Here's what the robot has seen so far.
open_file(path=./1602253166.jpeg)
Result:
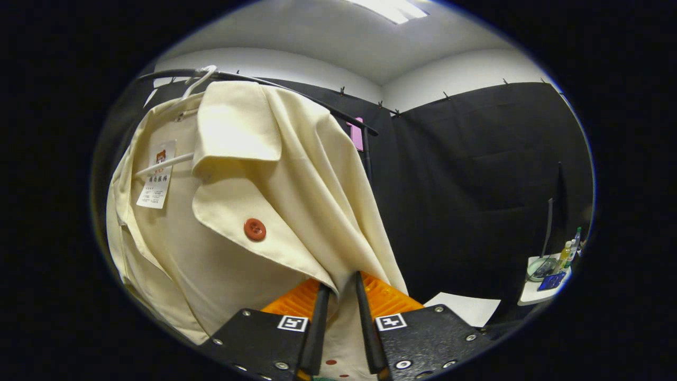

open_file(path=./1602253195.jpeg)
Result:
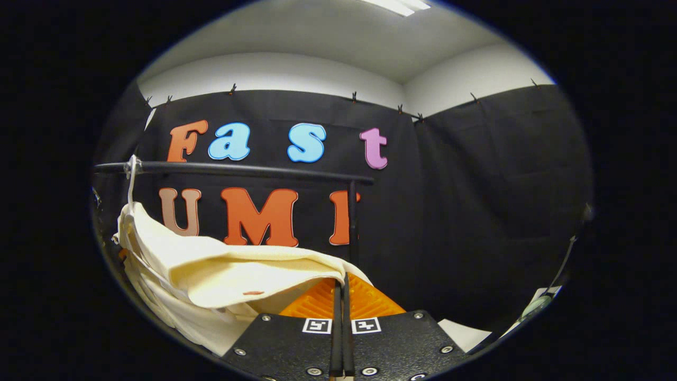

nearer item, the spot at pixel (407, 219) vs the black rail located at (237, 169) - The black rail located at (237, 169).
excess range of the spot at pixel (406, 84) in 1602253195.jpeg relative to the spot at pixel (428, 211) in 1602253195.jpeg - 0.690 meters.
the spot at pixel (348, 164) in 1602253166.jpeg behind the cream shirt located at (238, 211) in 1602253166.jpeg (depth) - 0.048 meters.
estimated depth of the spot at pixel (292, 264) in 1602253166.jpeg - 0.092 meters.
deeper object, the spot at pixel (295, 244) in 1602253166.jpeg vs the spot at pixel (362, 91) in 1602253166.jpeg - The spot at pixel (362, 91) in 1602253166.jpeg.
